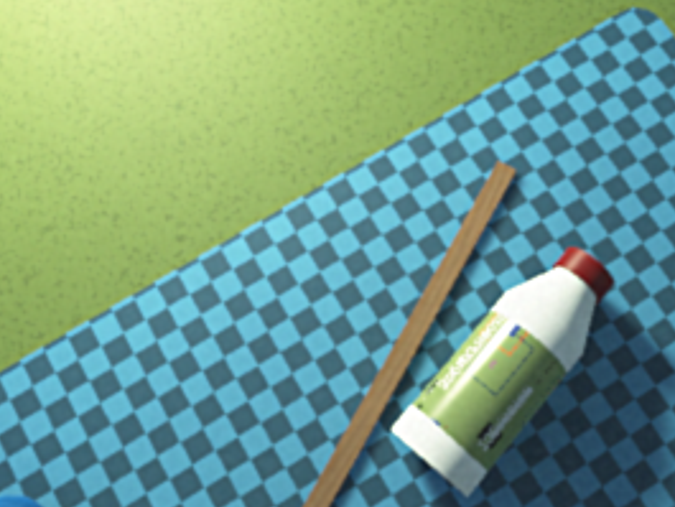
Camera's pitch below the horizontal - 75°
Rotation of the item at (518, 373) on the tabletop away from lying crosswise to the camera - 48°
